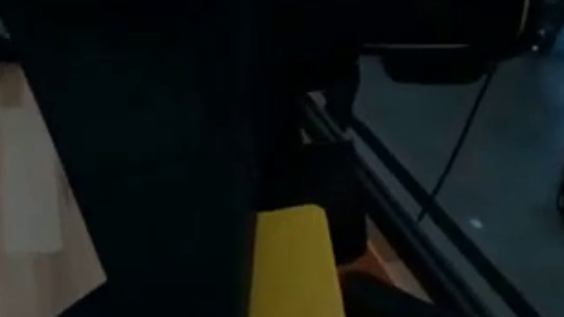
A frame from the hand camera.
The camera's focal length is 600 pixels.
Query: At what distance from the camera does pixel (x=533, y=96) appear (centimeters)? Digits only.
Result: 313.4
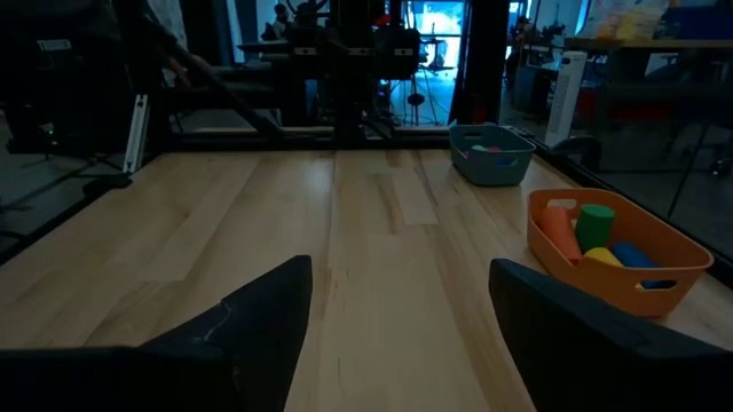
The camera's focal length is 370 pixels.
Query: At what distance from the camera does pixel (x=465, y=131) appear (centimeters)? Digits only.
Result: 67.9
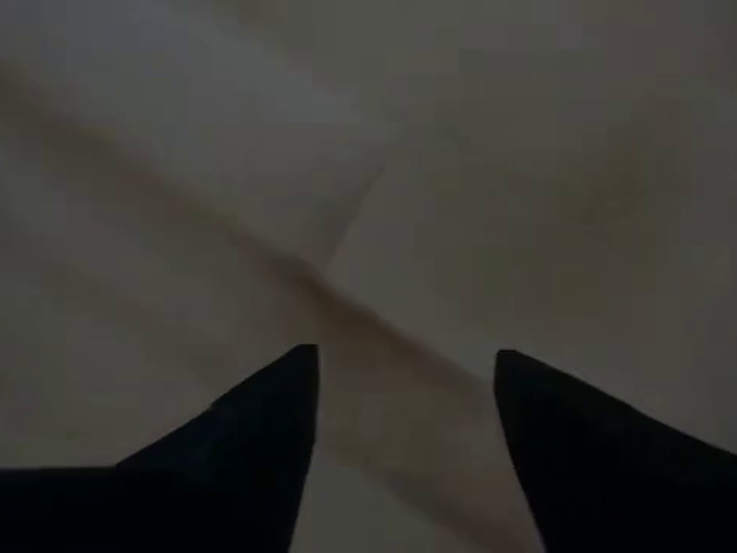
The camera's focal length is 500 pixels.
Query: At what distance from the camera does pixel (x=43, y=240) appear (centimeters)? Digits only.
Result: 14.7
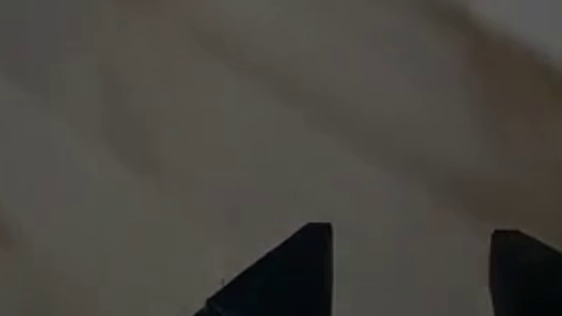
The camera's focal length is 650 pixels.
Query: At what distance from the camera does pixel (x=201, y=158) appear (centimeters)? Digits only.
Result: 20.5
